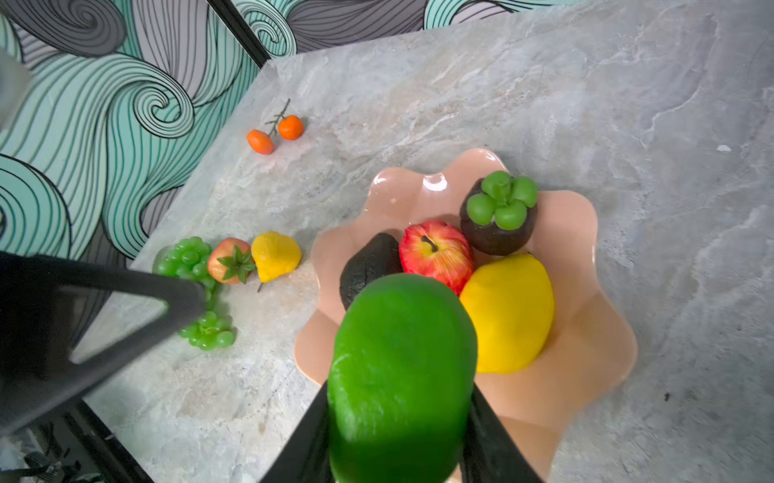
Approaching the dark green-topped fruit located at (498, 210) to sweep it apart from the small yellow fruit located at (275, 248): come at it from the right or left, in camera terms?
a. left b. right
a. left
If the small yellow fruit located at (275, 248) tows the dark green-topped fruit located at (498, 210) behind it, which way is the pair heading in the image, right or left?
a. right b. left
b. left
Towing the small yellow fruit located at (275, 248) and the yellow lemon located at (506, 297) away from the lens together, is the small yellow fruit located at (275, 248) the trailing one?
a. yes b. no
b. no
